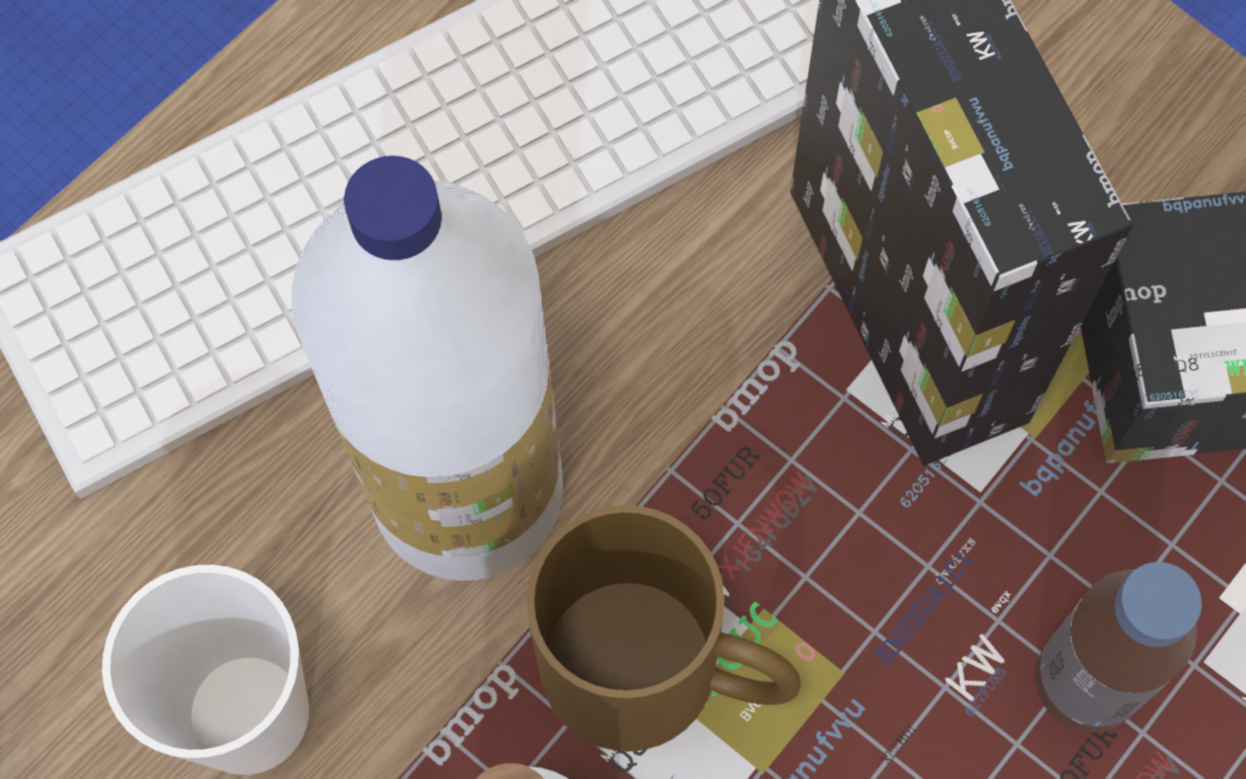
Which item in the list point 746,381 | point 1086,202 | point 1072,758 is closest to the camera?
point 1086,202

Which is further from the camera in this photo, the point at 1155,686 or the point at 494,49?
the point at 494,49

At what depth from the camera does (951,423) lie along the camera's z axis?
3.026 ft

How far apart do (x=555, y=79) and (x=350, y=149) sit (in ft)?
0.340

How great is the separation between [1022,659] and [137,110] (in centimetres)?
118.2

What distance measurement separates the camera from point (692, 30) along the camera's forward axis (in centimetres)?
103.2

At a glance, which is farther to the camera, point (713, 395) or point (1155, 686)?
point (713, 395)

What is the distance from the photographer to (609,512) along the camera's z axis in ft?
2.781

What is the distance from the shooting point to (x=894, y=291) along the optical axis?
90.7cm

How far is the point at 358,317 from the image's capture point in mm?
717

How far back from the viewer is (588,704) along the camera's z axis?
0.849 m

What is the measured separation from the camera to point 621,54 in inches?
40.53

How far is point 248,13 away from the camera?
192.0 cm

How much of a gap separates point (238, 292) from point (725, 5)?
274mm

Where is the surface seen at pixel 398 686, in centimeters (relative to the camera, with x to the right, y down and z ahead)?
(-9.9, 13.1, 94.1)

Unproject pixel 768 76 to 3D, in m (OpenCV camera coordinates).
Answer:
(0.070, -0.150, 1.024)

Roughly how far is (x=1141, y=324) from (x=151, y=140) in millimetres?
476
